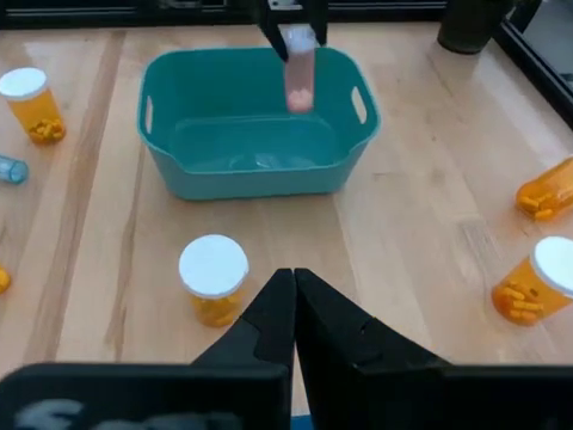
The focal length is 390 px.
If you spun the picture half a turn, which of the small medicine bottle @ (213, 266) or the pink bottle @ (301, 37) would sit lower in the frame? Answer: the pink bottle
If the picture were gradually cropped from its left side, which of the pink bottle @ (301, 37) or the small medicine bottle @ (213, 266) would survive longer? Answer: the pink bottle
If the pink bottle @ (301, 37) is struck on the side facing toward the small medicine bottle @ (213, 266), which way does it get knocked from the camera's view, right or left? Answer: right
